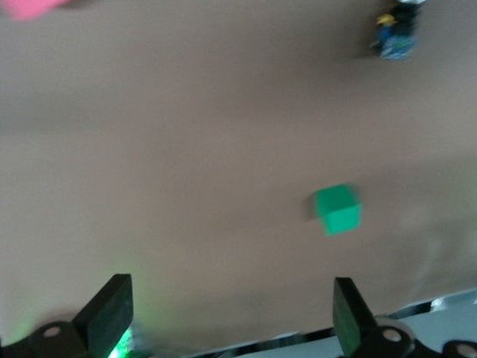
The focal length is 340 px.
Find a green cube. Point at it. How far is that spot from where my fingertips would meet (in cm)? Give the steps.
Where the fingertips would meet: at (233, 296), depth ≈ 16.4 cm
Green cube: at (337, 205), depth ≈ 50.5 cm
Ahead = object depth - fingertip depth = 50.5 - 16.4 = 34.1 cm
Right of the fingertips ≈ 13.2 cm
Down from the fingertips ≈ -0.6 cm
Total distance = √(ahead² + right² + down²) = √(34.1² + 13.2² + (-0.6)²) = 36.6 cm
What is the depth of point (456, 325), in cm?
83.2
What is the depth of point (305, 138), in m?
0.47
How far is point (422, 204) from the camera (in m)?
0.61
